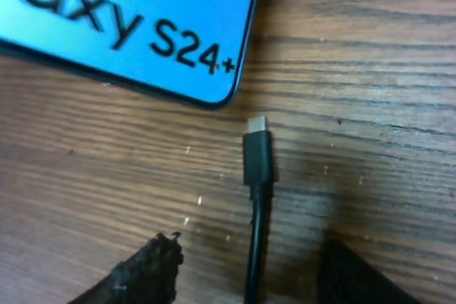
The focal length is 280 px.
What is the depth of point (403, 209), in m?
0.094
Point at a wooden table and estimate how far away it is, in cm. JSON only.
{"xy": [424, 101], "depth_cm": 9.5}
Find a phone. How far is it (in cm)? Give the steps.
Pixel: (112, 35)
Edges: (10, 54), (245, 54)
Size in the image = 245 - 10 = 235 px
Real size ≈ 5.4 cm
Depth = focal length × real size / size in the image = 280 × 5.4 / 235 = 6.4 cm
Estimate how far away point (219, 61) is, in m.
0.077
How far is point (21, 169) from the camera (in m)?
0.153
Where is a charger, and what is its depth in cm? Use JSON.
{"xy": [255, 214], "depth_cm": 10.7}
